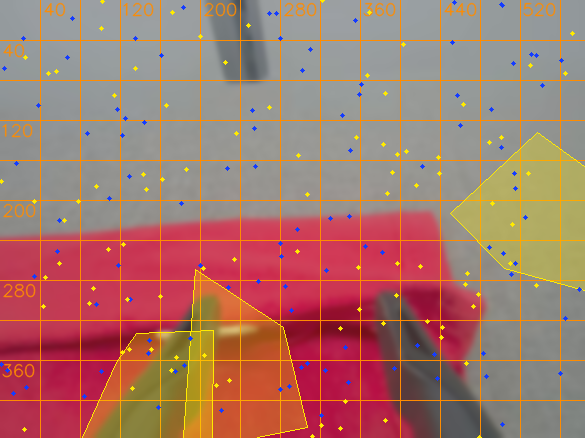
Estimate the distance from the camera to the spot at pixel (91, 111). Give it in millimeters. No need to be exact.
322 mm
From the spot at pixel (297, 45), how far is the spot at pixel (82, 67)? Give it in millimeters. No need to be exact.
337 mm
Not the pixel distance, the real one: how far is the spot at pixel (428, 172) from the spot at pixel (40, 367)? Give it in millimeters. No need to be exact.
201 mm
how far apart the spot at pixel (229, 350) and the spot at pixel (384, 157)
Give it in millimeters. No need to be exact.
141 mm
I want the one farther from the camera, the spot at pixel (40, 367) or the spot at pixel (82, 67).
the spot at pixel (82, 67)
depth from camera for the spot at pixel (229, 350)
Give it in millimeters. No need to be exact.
144 mm
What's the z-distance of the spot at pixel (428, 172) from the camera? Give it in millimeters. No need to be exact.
213 mm
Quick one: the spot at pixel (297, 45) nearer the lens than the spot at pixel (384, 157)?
no
